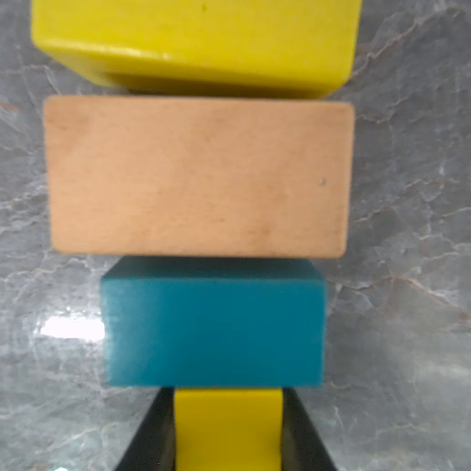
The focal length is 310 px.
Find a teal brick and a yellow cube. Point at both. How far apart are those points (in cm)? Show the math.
Teal brick: pixel (207, 321), depth ≈ 6.7 cm
Yellow cube: pixel (229, 422), depth ≈ 7.2 cm
Gap in the image plane ≈ 2.4 cm
Depth gap = 7.2 − 6.7 = 0.5 cm
Total distance = √(gap in the image plane² + depth gap²) = √(2.4² + 0.5²) = 2.5 cm
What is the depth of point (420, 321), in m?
0.095
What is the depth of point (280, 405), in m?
0.072
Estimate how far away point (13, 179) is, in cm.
8.7
